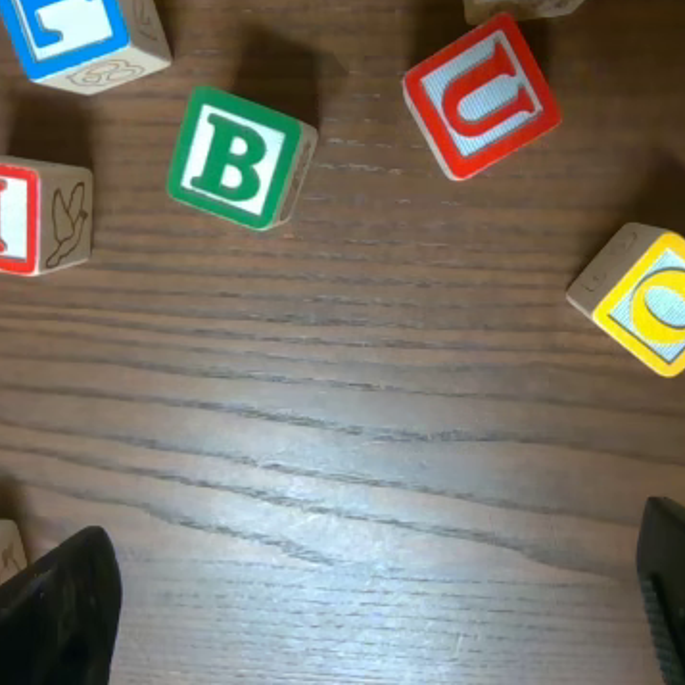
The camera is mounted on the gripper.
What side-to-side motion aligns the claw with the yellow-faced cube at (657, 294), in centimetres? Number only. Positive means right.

7.7

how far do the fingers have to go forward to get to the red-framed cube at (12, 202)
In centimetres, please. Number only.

9.6

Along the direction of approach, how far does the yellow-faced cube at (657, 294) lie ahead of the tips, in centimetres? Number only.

8.0

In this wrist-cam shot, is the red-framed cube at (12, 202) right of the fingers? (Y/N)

N.

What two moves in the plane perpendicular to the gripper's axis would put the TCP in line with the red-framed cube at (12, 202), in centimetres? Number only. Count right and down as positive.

(-9.4, -3.5)

